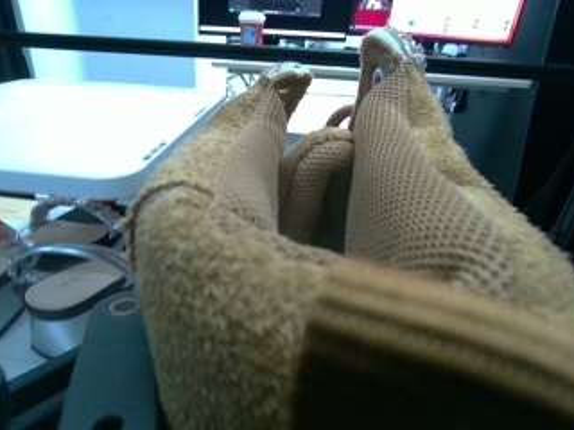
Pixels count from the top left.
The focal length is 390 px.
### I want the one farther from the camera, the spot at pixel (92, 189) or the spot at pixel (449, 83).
the spot at pixel (449, 83)

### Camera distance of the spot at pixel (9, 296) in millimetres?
307 millimeters

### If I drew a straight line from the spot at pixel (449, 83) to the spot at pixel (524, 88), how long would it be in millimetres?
456 millimeters

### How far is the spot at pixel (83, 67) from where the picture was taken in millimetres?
1539 millimeters

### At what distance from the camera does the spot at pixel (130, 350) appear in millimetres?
71 millimeters

